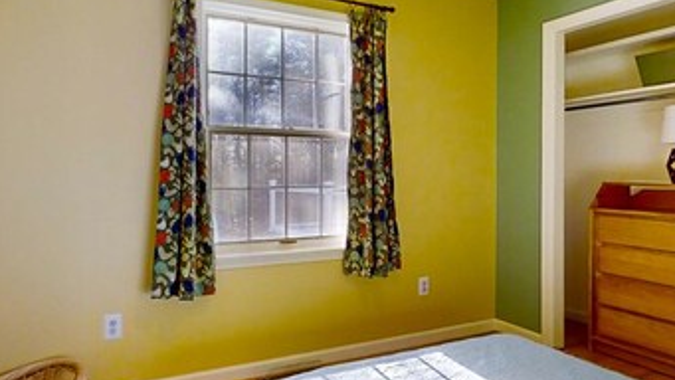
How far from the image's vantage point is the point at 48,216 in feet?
6.80

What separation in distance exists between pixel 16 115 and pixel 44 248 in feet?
2.02

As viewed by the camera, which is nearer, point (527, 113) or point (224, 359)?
point (224, 359)

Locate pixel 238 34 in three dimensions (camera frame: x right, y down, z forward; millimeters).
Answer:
(-567, -873, 2572)

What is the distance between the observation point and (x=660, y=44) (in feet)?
10.9

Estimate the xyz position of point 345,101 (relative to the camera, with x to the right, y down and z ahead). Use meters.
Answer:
(0.03, -0.55, 2.92)

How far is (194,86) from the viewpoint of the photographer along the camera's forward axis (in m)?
2.28

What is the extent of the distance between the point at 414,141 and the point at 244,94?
118 centimetres

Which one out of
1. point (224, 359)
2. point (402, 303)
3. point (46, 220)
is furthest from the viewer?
point (402, 303)

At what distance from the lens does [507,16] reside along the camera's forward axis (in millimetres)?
3433

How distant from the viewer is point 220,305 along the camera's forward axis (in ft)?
8.26

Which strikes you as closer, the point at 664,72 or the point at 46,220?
the point at 46,220

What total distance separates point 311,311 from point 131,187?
1.26 m

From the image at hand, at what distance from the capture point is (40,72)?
79.9 inches

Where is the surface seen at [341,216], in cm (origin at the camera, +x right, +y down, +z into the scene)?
(1, 16, 296)

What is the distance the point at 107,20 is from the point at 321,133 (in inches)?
51.1

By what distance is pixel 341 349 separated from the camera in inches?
115

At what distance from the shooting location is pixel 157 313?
7.69 feet

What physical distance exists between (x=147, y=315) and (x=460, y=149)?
2282 mm

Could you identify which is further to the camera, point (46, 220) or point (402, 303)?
point (402, 303)

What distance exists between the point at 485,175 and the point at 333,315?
1.53m

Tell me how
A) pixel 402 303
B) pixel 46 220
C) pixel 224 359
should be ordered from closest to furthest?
pixel 46 220 → pixel 224 359 → pixel 402 303

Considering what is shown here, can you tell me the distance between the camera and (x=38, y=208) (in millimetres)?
2051
